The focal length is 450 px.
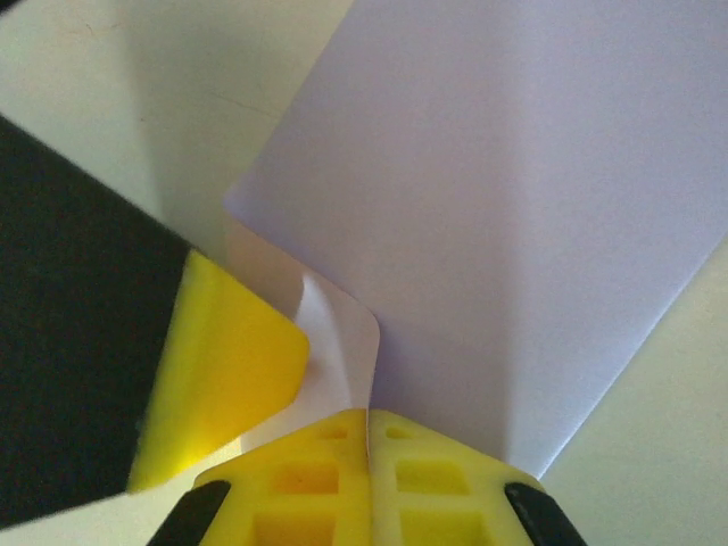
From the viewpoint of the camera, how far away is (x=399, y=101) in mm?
107

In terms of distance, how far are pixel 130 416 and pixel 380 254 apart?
0.198ft

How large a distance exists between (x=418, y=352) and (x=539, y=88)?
62mm

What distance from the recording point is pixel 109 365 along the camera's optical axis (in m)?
0.06

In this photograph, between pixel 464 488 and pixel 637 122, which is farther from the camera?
pixel 637 122

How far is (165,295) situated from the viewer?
2.52 inches

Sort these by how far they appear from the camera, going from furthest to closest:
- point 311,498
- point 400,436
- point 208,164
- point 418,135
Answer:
1. point 208,164
2. point 418,135
3. point 400,436
4. point 311,498

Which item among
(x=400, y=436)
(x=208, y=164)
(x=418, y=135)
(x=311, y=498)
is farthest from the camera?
(x=208, y=164)

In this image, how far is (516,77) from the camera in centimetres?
9.7

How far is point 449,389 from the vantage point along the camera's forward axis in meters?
0.09

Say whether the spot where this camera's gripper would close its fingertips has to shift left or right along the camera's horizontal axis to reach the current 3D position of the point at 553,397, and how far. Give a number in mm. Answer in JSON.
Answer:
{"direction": "right", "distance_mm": 35}

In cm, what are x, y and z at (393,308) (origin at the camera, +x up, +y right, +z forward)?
(-0.8, 0.7, 10.0)

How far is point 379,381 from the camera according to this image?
0.326ft

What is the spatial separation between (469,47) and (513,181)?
34mm

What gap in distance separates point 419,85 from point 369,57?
0.02 metres

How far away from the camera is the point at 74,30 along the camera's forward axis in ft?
0.54

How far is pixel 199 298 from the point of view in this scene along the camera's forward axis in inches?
2.62

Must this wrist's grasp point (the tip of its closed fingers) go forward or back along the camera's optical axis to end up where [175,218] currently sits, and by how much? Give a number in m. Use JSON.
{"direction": "forward", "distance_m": 0.036}

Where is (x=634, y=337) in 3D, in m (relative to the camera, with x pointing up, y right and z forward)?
(-0.012, 0.050, 0.081)

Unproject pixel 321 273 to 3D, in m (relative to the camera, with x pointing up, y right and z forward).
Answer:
(0.000, -0.010, 0.109)

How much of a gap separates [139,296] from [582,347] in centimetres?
7.7

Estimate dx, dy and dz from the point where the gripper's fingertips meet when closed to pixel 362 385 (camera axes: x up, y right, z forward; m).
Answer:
(0.008, -0.001, 0.007)

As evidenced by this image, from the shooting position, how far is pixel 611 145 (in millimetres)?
87

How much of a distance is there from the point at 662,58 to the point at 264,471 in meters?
0.10

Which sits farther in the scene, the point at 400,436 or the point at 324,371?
the point at 324,371

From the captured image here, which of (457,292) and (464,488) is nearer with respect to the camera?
(464,488)

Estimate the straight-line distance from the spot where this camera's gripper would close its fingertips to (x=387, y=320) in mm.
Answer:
24
